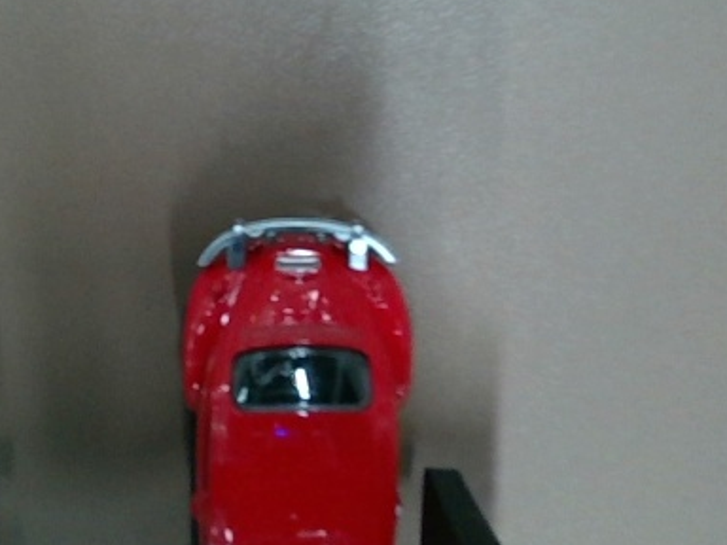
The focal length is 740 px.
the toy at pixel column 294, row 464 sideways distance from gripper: Right by 0.6 inches
